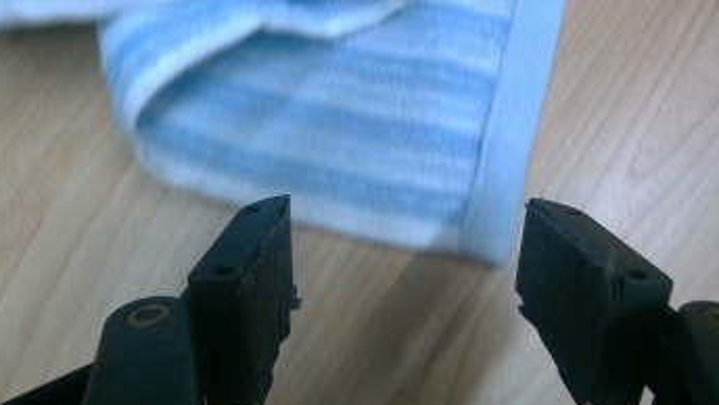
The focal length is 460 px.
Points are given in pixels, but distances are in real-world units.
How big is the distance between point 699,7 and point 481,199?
0.088 metres

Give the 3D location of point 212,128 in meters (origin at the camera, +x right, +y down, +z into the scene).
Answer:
(-0.044, -0.022, 0.137)

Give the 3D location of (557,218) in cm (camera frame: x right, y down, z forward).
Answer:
(3.9, 0.3, 9.0)

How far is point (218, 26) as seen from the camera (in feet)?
0.410

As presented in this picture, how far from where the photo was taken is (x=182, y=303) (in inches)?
2.80

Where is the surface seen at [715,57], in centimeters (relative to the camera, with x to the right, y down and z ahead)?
(10.5, -4.3, 13.2)

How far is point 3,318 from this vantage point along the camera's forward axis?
0.136 metres

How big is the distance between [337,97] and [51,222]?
0.313ft

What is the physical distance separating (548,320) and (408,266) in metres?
0.049

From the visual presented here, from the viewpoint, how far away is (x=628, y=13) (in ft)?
0.446

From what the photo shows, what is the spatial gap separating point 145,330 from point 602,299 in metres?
0.070

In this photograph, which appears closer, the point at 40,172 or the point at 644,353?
the point at 644,353

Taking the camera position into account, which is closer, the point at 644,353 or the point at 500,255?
the point at 644,353

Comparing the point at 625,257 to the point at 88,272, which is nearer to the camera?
the point at 625,257

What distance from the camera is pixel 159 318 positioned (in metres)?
0.068

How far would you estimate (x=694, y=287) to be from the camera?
0.124m

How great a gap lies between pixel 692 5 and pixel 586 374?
0.123 meters

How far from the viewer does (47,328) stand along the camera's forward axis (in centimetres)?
13.4

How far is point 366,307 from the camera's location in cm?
12.9

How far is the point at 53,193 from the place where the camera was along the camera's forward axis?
0.140 meters

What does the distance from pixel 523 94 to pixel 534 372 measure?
0.262 ft
